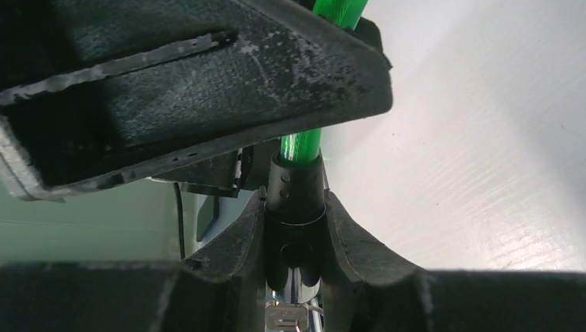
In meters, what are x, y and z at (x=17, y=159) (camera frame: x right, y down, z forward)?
(-0.058, -0.001, 0.071)

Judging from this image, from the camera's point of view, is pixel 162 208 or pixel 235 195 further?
pixel 162 208

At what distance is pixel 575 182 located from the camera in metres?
0.149

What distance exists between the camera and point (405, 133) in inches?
9.92

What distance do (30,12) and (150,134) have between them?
0.112ft

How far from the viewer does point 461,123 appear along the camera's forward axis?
8.19 inches

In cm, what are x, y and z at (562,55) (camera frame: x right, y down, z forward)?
(13.4, -5.5, 16.2)

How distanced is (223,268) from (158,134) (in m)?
0.035

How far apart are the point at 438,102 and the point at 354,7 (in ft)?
0.552

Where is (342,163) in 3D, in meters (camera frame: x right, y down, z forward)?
(0.047, -0.002, 0.321)

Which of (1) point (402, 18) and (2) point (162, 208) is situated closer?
(1) point (402, 18)

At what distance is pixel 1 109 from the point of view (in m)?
0.068

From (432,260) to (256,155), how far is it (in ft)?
0.660

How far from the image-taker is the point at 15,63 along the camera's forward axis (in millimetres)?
70

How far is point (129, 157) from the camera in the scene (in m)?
0.080

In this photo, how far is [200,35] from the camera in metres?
0.068

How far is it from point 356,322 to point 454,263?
16.3 cm

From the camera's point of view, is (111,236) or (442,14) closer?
(442,14)

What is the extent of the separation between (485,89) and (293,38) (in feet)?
0.573

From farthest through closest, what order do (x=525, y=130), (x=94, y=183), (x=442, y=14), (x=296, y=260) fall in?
(x=442, y=14) → (x=525, y=130) → (x=296, y=260) → (x=94, y=183)

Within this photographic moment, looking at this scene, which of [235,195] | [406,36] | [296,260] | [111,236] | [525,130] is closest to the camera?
[296,260]

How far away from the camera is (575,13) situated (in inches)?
6.27

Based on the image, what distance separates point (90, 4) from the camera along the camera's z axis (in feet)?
0.226
